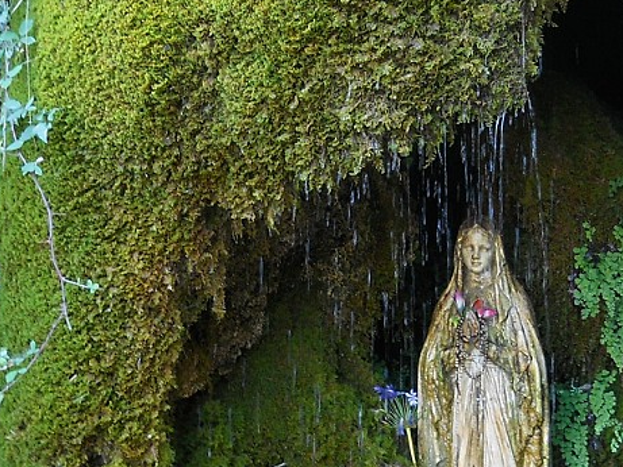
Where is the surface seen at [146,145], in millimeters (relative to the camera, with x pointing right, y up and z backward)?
(-569, 306, -3846)

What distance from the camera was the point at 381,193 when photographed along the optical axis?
460cm

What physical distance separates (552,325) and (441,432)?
2.63 feet

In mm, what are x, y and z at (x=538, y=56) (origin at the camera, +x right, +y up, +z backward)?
(812, 636, -3787)

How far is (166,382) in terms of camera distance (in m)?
3.89

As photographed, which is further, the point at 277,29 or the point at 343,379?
the point at 343,379

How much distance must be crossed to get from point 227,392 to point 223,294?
50 cm

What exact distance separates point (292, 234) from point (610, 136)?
1.60 m

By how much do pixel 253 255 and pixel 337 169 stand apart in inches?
21.8

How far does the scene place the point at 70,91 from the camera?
3.89 metres

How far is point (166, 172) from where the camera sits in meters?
3.85

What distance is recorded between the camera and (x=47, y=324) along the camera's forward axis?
3886 mm

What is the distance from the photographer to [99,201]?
3864 millimetres

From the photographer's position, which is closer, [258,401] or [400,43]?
[400,43]

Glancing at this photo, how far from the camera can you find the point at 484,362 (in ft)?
13.8

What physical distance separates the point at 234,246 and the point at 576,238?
1.58 m

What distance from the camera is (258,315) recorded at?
4320 mm

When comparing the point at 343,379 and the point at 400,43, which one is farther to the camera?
the point at 343,379

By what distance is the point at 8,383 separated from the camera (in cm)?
392

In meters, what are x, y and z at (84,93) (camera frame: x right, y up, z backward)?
(-0.78, 0.48, -3.87)

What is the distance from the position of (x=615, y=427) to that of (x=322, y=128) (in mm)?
1835
